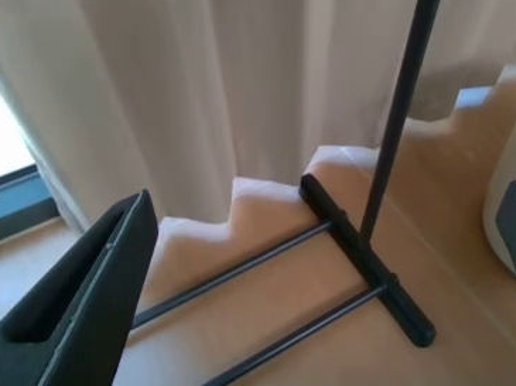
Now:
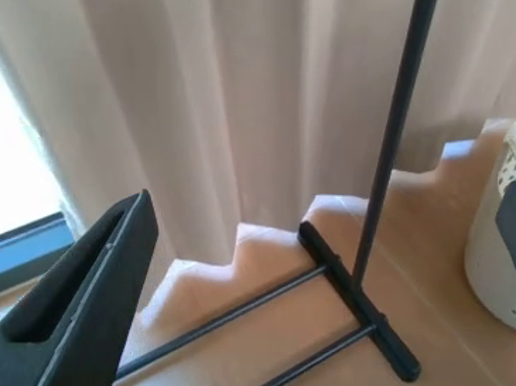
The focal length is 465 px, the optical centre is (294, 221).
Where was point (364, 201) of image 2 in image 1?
[372, 153]
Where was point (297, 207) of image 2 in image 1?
[299, 163]
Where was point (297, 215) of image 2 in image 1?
[299, 170]
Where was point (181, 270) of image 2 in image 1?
[171, 227]
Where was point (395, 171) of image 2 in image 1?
[406, 125]
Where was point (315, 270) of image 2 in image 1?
[319, 227]
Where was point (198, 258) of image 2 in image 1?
[191, 216]
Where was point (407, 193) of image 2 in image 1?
[419, 142]
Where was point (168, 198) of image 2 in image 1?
[152, 142]
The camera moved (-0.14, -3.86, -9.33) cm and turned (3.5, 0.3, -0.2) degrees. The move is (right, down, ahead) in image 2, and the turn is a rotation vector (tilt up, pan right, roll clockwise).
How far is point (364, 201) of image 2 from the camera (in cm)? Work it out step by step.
In image 1: (372, 153)
Lens distortion: small
Corrected for the turn = (372, 153) rotated by (-3.5, -0.3, 0.2) degrees = (369, 182)
Shift in y = 182 − 201 = -19 px
Pixels from centre = 182 − 221 = -39 px
Depth = (focal length × move down − pixels from centre × move ahead) ÷ shift = (465 × (-3.86) − (-39) × (-9.33)) ÷ (-19) = (-1794.9 − 363.87) ÷ (-19) = -2158.77 ÷ (-19) = 113.6 cm
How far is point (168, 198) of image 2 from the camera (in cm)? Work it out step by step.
In image 1: (152, 142)
Lens distortion: small
Corrected for the turn = (152, 142) rotated by (-3.5, -0.3, 0.2) degrees = (151, 170)
Shift in y = 170 − 198 = -28 px
Pixels from centre = 170 − 221 = -51 px
Depth = (focal length × move down − pixels from centre × move ahead) ÷ shift = (465 × (-3.86) − (-51) × (-9.33)) ÷ (-28) = (-1794.9 − 475.83) ÷ (-28) = -2270.73 ÷ (-28) = 81.1 cm
